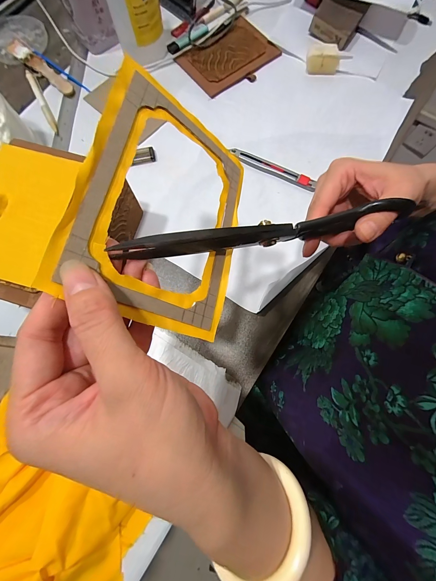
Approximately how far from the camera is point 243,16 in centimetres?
47.3

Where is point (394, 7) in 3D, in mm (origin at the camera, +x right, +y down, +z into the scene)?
(290, -463, 423)

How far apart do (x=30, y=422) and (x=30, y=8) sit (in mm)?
716

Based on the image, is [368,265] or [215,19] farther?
[215,19]

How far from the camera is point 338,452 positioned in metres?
0.19

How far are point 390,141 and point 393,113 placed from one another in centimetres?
6.6

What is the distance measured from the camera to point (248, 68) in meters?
0.44

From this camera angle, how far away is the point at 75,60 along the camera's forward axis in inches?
17.68

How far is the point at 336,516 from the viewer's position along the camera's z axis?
20.1 centimetres

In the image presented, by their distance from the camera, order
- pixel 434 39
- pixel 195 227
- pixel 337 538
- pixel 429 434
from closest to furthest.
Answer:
pixel 429 434 → pixel 337 538 → pixel 195 227 → pixel 434 39

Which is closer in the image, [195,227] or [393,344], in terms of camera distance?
[393,344]

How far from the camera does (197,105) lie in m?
0.42

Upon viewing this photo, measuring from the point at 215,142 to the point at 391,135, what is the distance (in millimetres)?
373

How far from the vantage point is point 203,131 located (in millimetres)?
191

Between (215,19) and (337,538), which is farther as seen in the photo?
(215,19)

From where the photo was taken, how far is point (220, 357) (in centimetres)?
33.8

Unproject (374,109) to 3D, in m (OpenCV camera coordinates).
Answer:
(0.258, -0.299, 0.426)

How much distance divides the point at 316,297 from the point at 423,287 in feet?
0.54

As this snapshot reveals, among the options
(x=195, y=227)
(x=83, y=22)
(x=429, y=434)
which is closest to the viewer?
(x=429, y=434)

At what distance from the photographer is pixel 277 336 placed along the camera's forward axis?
34.6 centimetres

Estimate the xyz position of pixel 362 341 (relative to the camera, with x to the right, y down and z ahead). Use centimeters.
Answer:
(12.6, 4.4, 22.6)

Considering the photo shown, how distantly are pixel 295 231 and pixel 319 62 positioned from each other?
1.343 ft

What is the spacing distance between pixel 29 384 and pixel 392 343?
0.23 m
